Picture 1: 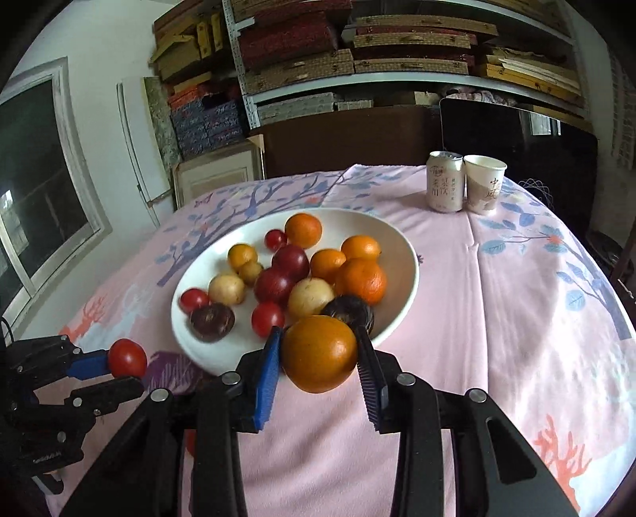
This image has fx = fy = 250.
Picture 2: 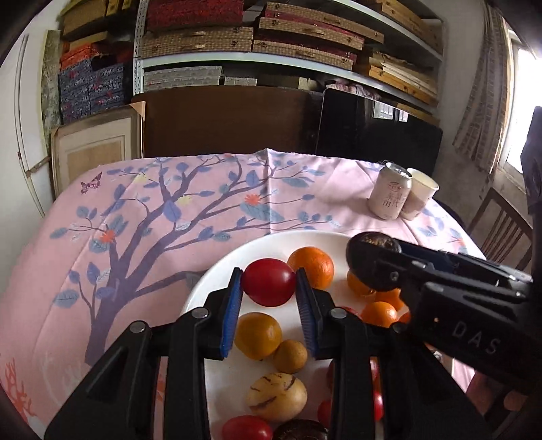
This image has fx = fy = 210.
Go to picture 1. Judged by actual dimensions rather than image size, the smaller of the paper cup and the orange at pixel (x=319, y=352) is the orange.
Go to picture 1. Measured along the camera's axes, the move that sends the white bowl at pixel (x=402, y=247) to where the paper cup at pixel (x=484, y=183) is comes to 16 centimeters right, 11 centimeters up and 5 centimeters forward.
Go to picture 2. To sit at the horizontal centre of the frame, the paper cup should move left.
